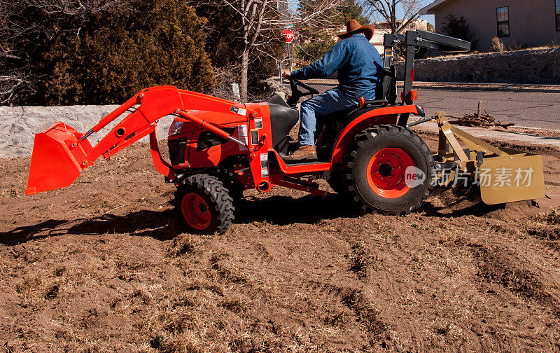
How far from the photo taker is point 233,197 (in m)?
6.08

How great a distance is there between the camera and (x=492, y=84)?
2056 cm

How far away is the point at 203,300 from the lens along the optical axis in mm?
3768

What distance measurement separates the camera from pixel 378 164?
5324 mm

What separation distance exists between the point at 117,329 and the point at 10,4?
9.25m

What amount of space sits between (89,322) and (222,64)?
1163 cm

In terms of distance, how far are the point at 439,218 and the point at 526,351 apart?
236cm

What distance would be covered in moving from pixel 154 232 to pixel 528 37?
24926 mm

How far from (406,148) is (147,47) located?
7755 mm

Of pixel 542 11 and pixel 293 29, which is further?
pixel 542 11

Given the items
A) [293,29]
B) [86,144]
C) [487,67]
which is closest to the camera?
[86,144]

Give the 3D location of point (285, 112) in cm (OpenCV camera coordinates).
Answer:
(6, -69, 536)

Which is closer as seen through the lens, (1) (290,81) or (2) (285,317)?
(2) (285,317)

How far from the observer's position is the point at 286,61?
1600 centimetres

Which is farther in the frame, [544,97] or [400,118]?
[544,97]

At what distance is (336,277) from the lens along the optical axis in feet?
13.5

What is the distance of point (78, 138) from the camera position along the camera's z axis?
5.07 m

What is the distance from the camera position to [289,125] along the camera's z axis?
5.41 m

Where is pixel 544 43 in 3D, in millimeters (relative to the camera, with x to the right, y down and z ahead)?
(12726, -6388, 23969)

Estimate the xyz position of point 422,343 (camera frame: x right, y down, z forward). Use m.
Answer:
(0.91, 1.07, 3.18)

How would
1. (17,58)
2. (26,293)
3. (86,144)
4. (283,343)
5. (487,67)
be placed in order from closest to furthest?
(283,343) → (26,293) → (86,144) → (17,58) → (487,67)

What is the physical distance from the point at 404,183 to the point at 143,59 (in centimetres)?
775

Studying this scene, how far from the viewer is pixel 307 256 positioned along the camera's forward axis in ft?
15.0
